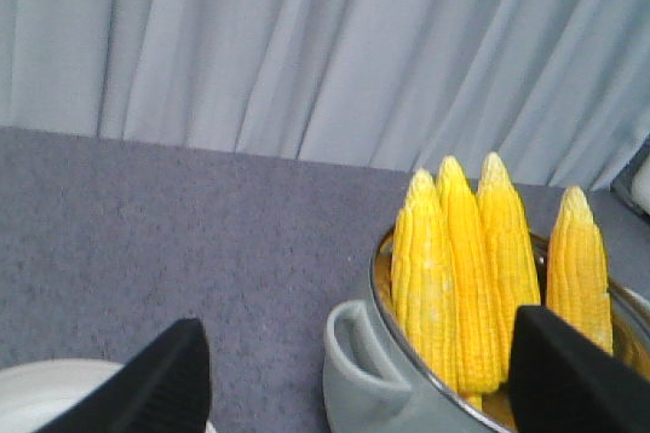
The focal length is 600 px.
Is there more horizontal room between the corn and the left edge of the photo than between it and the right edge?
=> yes
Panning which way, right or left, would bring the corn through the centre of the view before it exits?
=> right
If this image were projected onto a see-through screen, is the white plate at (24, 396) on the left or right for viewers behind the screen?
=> right
